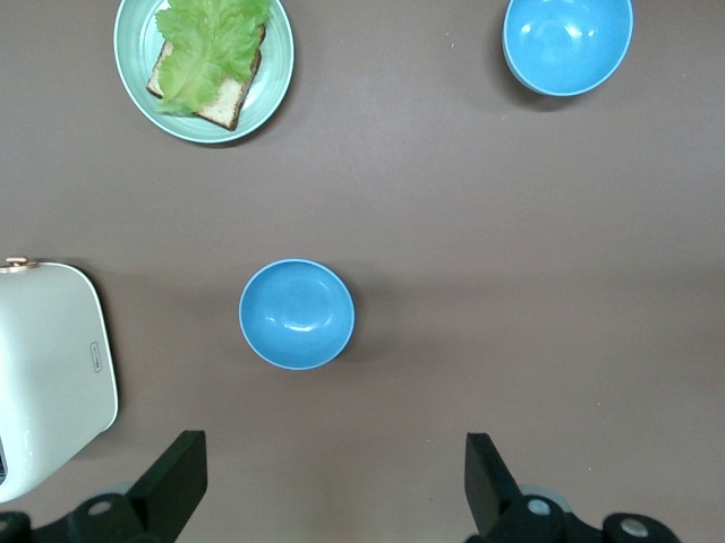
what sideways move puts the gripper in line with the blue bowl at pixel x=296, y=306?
7.9 cm to the left, roughly.

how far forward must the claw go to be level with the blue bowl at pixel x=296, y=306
39.7 cm from the fingertips.

